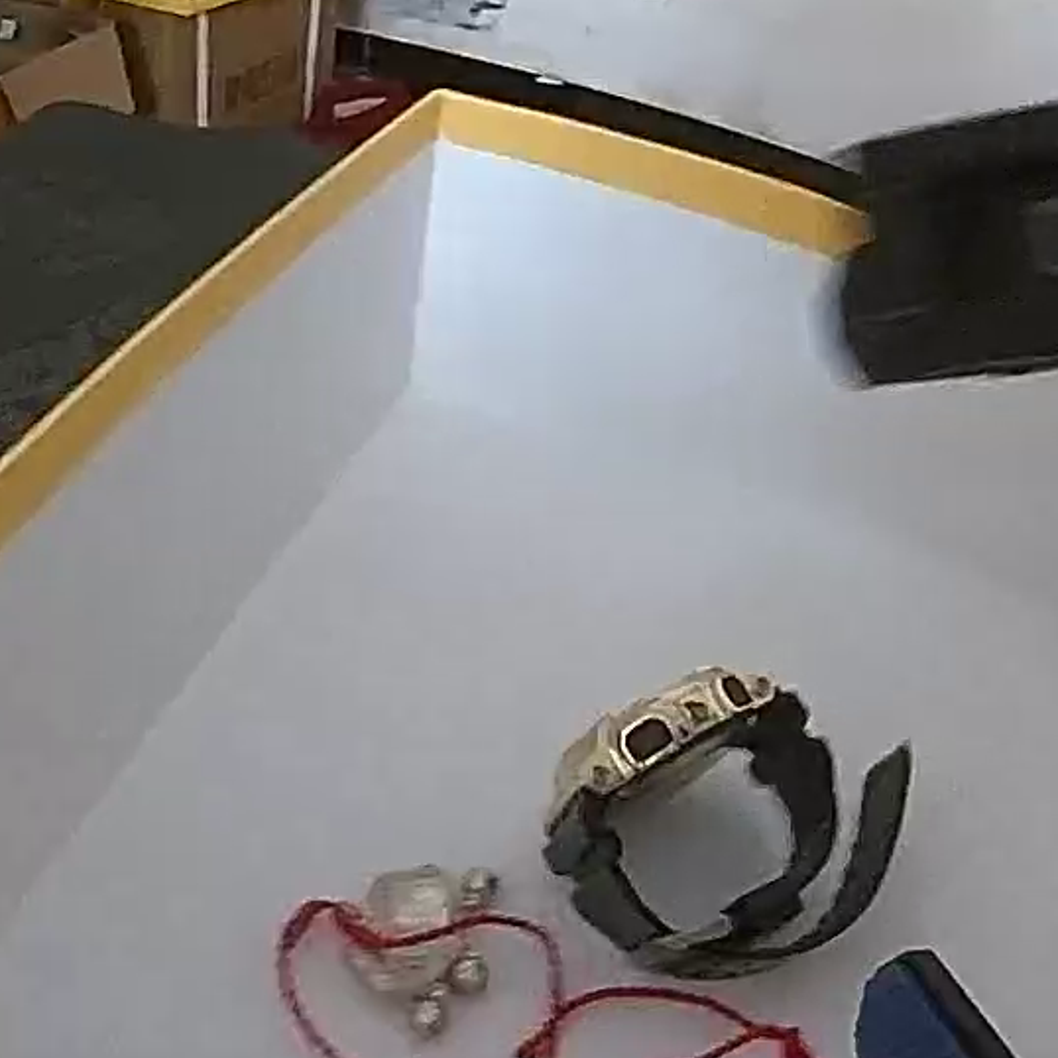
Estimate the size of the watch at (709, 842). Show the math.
Actual size ≈ 6.8 cm
Edges: (647, 967), (787, 687)
Size in the image = sqrt((787 - 647)^2 + (967 - 687)^2) = 313 px
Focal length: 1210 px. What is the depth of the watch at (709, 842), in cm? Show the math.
Distance from the camera = focal length * actual size / size in the image = 1210 * 6.8 / 313 = 26.3 cm
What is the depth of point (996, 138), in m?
0.080
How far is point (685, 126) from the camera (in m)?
1.506
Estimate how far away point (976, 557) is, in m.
0.341
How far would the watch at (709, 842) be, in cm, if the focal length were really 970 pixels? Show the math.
Distance from the camera = focal length * actual size / size in the image = 970 * 6.8 / 313 = 21.1 cm
